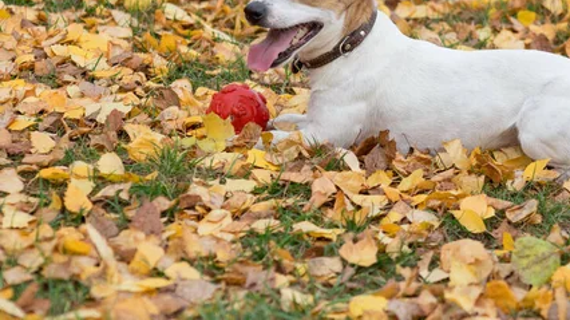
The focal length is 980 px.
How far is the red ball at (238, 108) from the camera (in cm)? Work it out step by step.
Endpoints: (206, 111), (269, 111)
Physical size: about 29.2 cm
Size in pixels = 269 - 206 = 63 px
Distance from the camera = focal length * physical size / size in pixels = 980 * 29.2 / 63 = 454.2 cm
